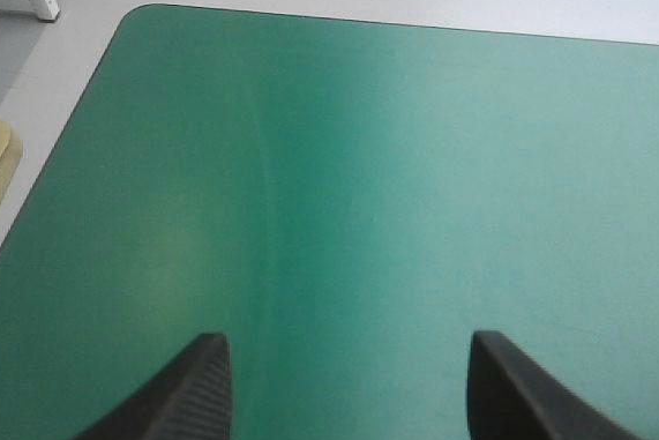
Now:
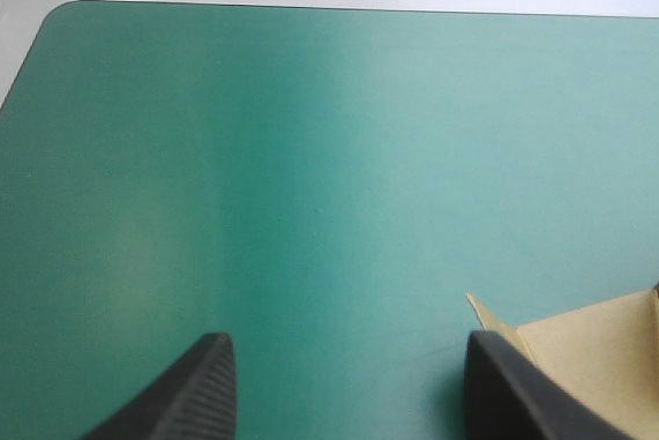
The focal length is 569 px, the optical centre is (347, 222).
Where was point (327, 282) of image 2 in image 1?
[372, 290]
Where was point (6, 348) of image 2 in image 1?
[63, 327]
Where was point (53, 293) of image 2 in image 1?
[110, 279]
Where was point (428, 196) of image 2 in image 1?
[480, 213]
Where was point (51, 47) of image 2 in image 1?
[124, 47]
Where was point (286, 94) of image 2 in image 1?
[344, 104]
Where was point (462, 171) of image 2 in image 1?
[515, 190]
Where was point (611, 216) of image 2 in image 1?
out of view
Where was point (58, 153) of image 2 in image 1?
[124, 146]
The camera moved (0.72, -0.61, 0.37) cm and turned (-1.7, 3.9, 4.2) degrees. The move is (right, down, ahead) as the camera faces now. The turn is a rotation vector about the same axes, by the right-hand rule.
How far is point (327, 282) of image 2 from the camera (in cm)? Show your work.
Same point in image 1: (372, 290)
Lens distortion: small
With the camera's turn undone = (372, 290) rotated by (1.7, -3.9, -4.2) degrees = (338, 272)
Disparity in x = 338 − 327 = 11 px
Pixels from centre = 338 − 347 = -9 px
Depth = (focal length × move right − pixels from centre × move ahead) / disparity = (569 × 0.72 − (-9) × 0.37) / 11 = (409.68 − (-3.33)) / 11 = 413.01 / 11 = 37.5 cm
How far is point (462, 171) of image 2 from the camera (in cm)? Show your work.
Same point in image 1: (515, 190)
Lens distortion: small
With the camera's turn undone = (515, 190) rotated by (1.7, -3.9, -4.2) degrees = (471, 163)
Disparity in x = 471 − 462 = 9 px, too small to triangulate
Estimated depth ≈ 43.3 cm
